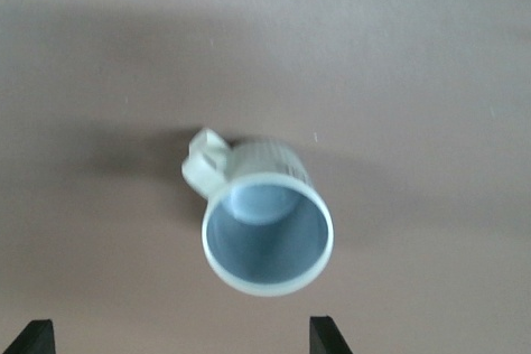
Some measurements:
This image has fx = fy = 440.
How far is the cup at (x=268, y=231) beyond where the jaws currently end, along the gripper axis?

Approximately 19.4 cm.

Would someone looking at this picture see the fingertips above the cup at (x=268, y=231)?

No.

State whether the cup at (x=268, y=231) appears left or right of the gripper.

Right, no doubt.

